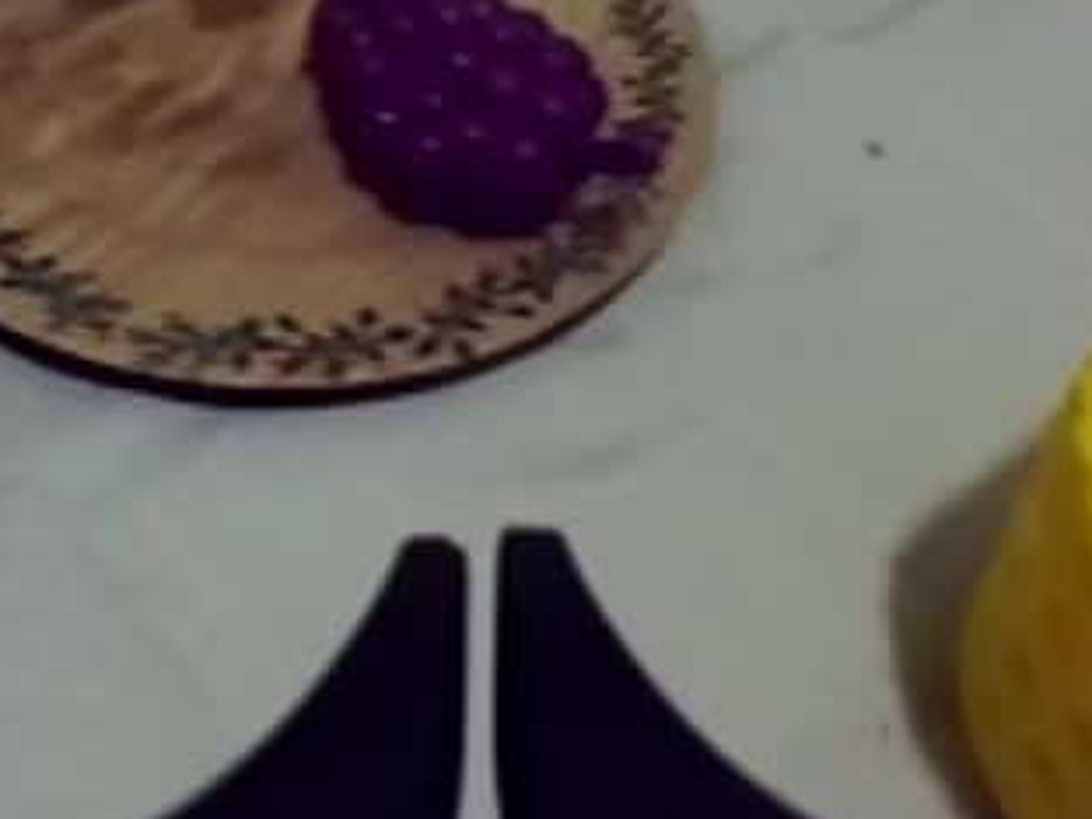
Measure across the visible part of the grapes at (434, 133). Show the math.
Actual size: about 7.1 cm
Endpoints: (370, 193), (550, 28)
Size in the image = sqrt((550 - 370)^2 + (193 - 28)^2) = 244 px
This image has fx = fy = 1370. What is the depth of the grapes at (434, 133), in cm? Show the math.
Depth = focal length * actual size / size in the image = 1370 * 7.1 / 244 = 39.9 cm
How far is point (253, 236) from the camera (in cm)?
38.0
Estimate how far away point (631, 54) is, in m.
0.460
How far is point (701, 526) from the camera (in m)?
0.359
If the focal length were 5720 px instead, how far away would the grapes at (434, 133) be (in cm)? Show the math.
Depth = focal length * actual size / size in the image = 5720 * 7.1 / 244 = 166.4 cm
